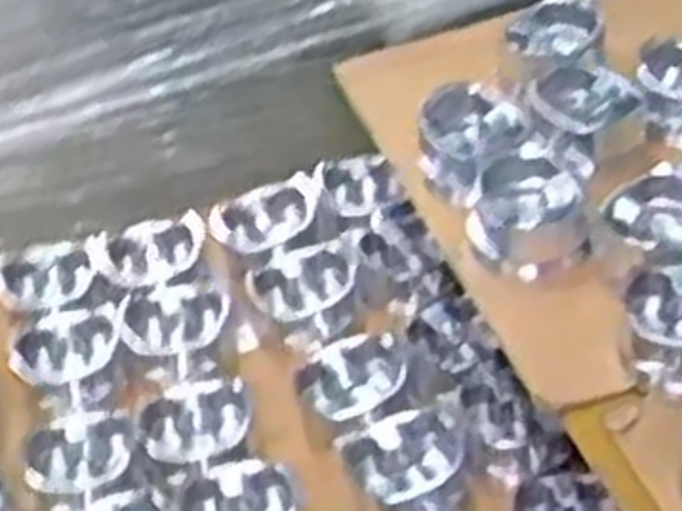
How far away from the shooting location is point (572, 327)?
0.819 meters

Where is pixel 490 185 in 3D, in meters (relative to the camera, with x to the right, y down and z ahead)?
(0.092, -0.043, 0.864)

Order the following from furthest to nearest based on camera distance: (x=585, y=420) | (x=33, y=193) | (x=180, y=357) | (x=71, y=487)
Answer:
(x=33, y=193)
(x=180, y=357)
(x=71, y=487)
(x=585, y=420)

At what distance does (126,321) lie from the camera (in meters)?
0.963

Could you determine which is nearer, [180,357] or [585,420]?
[585,420]

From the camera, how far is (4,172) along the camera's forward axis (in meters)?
1.051

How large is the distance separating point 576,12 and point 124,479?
0.452 meters

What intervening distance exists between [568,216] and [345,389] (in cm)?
18.7

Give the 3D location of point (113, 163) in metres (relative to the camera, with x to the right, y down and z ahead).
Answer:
(-0.176, -0.071, 1.076)

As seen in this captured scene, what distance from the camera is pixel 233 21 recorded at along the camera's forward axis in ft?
3.362

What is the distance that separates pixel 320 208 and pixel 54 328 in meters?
0.214

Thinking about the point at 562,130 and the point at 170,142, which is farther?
the point at 170,142

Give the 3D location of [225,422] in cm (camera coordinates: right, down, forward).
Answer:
(-7.6, 11.0, 90.9)

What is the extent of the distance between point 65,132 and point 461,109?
0.309 meters

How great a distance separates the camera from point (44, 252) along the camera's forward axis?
1.017 metres

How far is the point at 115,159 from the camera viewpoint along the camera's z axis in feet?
3.524

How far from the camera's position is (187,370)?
952 millimetres

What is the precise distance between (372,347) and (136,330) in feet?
0.546

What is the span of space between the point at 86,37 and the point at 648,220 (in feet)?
1.354

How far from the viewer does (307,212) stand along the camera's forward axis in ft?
3.401

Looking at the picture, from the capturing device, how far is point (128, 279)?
102.3cm

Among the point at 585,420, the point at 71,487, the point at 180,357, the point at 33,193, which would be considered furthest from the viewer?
the point at 33,193

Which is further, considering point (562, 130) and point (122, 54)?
point (122, 54)
